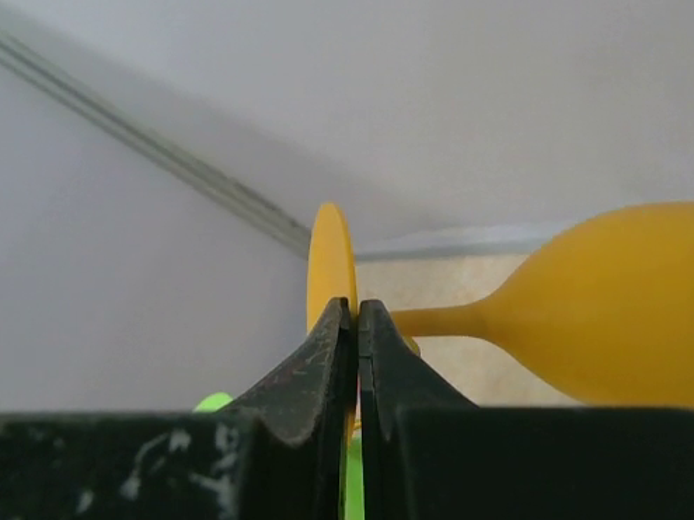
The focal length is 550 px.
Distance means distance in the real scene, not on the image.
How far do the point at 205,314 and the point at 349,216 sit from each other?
0.288 meters

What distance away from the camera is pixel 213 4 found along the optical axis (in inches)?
21.07

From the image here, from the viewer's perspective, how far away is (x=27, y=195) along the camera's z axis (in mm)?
780

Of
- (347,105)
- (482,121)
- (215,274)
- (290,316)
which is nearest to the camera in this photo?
(482,121)

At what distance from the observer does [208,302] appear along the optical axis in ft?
3.032

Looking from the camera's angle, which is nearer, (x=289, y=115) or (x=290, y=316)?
(x=289, y=115)

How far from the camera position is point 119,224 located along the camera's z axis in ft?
2.791

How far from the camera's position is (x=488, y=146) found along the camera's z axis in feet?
1.889

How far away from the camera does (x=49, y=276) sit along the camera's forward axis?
792mm

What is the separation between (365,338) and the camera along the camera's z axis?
11.4 cm

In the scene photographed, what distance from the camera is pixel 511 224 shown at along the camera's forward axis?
70.8 cm

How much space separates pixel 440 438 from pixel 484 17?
44.7 cm

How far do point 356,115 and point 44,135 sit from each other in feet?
1.573

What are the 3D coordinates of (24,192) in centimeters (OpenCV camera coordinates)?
(-44.9, -9.4, 77.8)

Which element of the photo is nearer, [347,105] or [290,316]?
[347,105]

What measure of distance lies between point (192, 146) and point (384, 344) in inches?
32.51

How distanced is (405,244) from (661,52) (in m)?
0.522

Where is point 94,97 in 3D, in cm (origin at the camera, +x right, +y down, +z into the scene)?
(-37.3, -24.1, 81.5)

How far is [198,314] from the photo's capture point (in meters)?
0.914

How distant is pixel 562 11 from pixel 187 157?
2.167 feet

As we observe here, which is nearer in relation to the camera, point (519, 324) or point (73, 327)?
point (519, 324)

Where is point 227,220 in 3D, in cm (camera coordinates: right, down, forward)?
(-20.4, -6.8, 95.2)

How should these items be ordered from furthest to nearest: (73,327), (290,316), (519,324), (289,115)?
(290,316)
(73,327)
(289,115)
(519,324)
